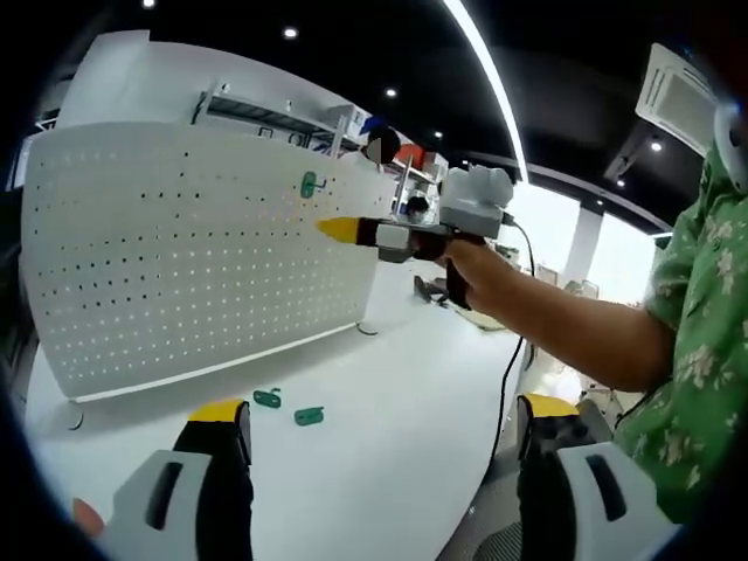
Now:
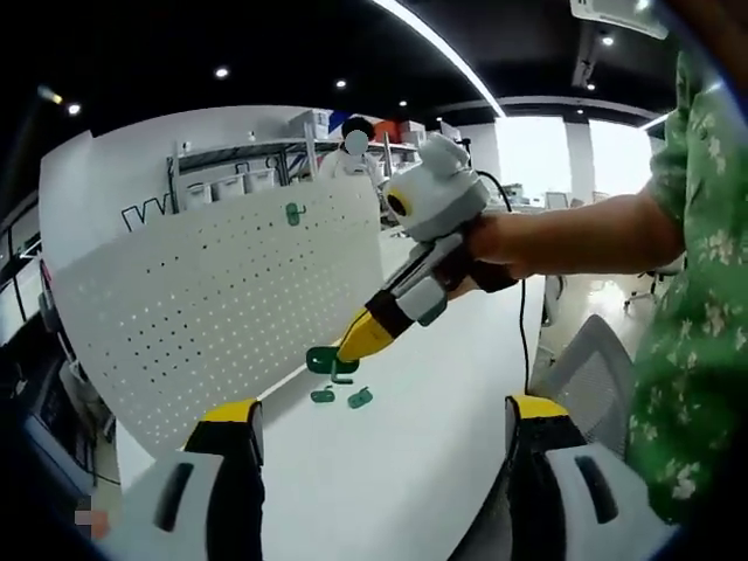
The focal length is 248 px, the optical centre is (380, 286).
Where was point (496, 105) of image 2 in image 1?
[523, 169]
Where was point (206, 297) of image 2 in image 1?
[176, 234]
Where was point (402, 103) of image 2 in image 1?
[437, 134]
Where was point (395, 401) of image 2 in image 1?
[349, 430]
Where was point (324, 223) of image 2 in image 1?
[335, 210]
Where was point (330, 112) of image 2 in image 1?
[368, 115]
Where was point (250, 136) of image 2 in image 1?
[287, 105]
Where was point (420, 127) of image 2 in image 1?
[443, 163]
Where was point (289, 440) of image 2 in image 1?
hidden
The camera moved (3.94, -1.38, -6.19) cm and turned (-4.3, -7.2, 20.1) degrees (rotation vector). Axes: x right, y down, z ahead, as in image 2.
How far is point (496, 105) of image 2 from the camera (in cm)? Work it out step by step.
In image 1: (523, 169)
Lens distortion: too large to triangulate
Depth ≈ 328.5 cm
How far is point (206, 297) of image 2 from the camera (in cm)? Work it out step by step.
In image 1: (176, 234)
Lens distortion: too large to triangulate
Depth ≈ 32.4 cm
